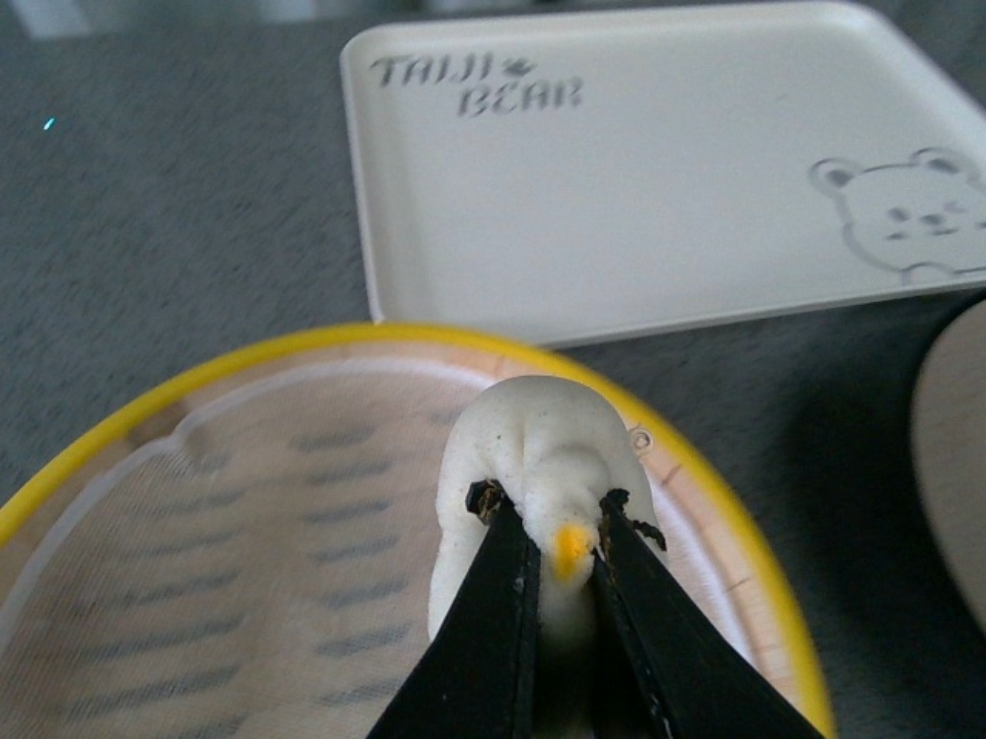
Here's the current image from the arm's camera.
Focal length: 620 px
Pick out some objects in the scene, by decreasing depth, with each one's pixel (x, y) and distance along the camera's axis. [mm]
- white rectangular tray: [555, 179], 350 mm
- beige round object: [949, 394], 227 mm
- plate with yellow rim: [245, 547], 189 mm

